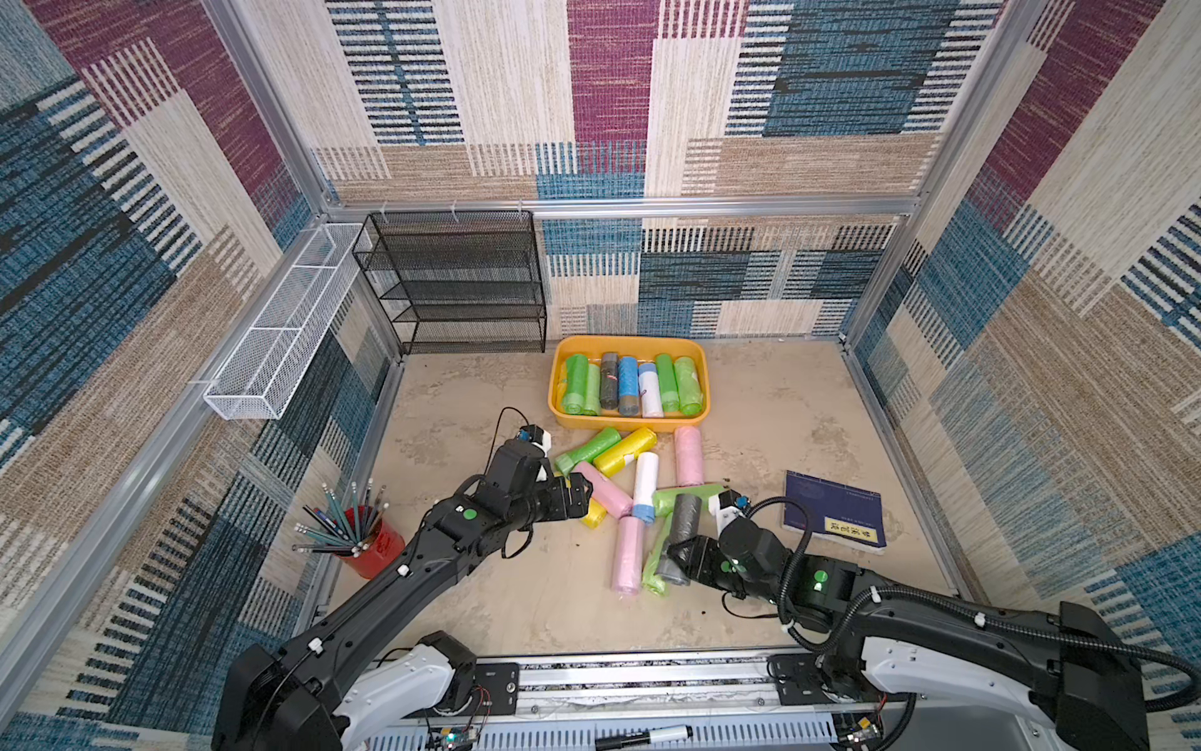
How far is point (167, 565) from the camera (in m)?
0.61
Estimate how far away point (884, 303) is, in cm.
112.2
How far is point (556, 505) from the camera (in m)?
0.71
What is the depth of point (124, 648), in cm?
55.9
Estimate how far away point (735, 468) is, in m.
1.00
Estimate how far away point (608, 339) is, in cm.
123.9
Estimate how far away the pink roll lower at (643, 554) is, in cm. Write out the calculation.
Endpoints: (643, 519), (643, 588)
Real span ≈ 12.0 cm
Apparent span = 588 - 519 = 69 px
Focal length ≈ 470 px
Depth = focal length × real span / apparent span = 470 × 12.0 / 69 = 81.7 cm
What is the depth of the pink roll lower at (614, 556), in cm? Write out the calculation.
Endpoints: (612, 588), (615, 523)
Real span ≈ 11.8 cm
Apparent span = √((615 - 612)² + (588 - 523)²) = 65 px
Depth = focal length × real span / apparent span = 470 × 11.8 / 65 = 85.3 cm
